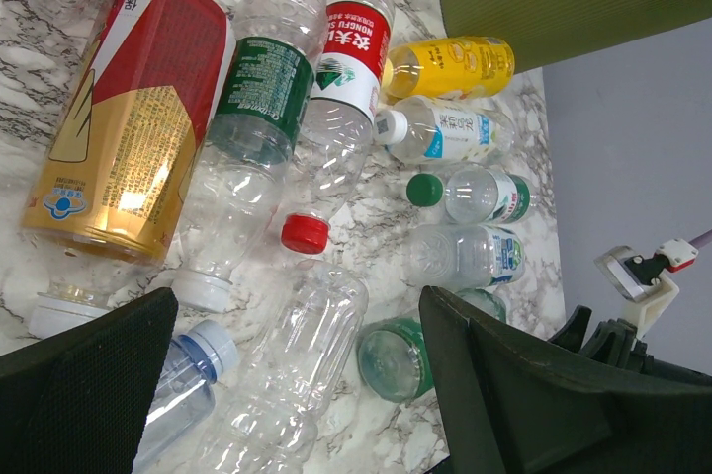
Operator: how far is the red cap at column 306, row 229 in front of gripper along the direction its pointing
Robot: Along the tool axis, the red cap at column 306, row 229 sits beyond the tool tip by 11.1 cm.
